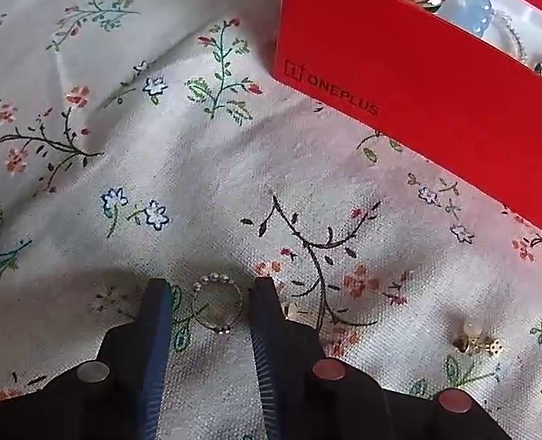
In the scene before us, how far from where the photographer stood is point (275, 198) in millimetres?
137

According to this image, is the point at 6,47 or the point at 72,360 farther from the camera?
the point at 6,47

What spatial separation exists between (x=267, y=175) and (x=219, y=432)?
0.274ft

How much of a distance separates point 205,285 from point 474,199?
105 millimetres

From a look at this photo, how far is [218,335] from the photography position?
0.115 meters

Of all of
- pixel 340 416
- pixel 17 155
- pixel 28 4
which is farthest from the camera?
pixel 28 4

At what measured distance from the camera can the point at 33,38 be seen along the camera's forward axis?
0.162 meters

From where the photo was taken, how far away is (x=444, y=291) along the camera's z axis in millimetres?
124

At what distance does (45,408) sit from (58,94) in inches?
4.98

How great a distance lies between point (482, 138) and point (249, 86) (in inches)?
3.68

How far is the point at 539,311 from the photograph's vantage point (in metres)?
0.124

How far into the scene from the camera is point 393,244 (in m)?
0.131

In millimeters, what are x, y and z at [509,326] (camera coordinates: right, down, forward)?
(80, 36, 120)

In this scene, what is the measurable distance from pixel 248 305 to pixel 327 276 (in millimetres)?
25

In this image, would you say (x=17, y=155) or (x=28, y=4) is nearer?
(x=17, y=155)

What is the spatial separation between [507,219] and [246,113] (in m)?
0.111

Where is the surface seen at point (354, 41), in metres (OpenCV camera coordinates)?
(0.030, -0.061, 0.135)

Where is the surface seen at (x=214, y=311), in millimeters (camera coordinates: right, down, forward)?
(-16, 27, 119)

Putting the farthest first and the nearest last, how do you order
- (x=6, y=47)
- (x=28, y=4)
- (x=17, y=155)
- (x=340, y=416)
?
1. (x=28, y=4)
2. (x=6, y=47)
3. (x=17, y=155)
4. (x=340, y=416)

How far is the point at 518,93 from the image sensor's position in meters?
0.114

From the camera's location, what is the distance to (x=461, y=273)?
128mm

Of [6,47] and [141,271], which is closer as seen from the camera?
[141,271]

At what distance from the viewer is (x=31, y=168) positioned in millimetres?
128
